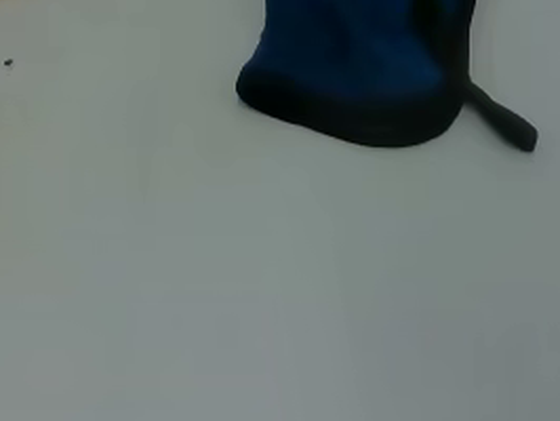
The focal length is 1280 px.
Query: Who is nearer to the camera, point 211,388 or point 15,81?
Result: I'd say point 211,388.
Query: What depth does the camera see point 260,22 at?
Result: I'd say 60.2 cm.
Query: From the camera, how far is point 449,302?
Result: Looks like 52.7 cm.
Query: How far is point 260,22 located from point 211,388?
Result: Somewhere around 18.6 cm.
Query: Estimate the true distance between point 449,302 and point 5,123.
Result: Roughly 21.4 cm in a straight line.
